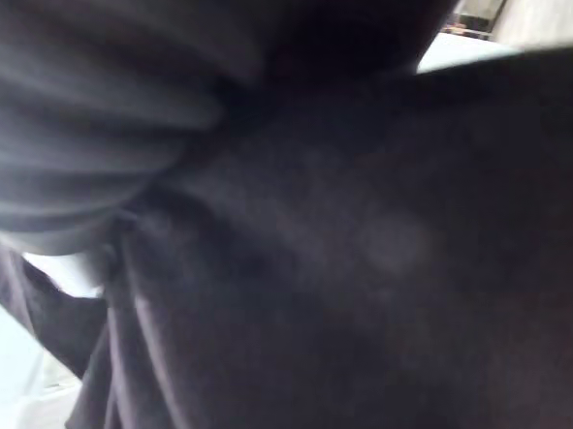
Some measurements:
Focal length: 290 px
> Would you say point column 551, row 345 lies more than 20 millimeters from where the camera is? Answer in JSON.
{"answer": true}
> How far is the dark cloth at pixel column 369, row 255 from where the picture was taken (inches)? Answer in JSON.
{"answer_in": 2.3}
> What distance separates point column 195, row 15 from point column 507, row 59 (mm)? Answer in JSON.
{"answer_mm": 56}
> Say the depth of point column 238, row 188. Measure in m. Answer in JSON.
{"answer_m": 0.065}
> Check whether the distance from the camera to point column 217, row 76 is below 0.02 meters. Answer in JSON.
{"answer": false}
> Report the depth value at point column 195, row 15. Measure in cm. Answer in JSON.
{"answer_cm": 3.7}
